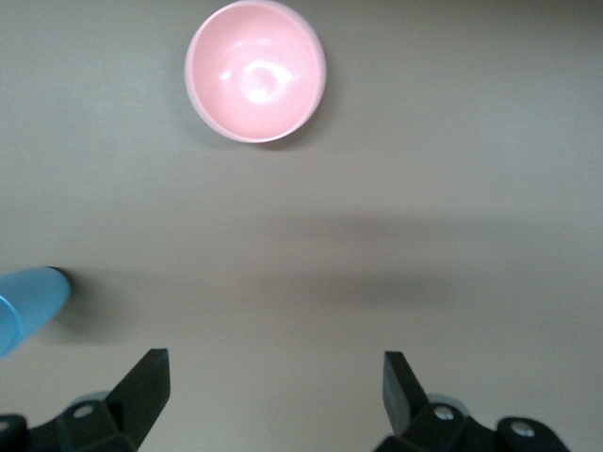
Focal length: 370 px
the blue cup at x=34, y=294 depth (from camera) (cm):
39.0
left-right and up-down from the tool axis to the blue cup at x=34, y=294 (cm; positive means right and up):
[-27.8, -3.9]
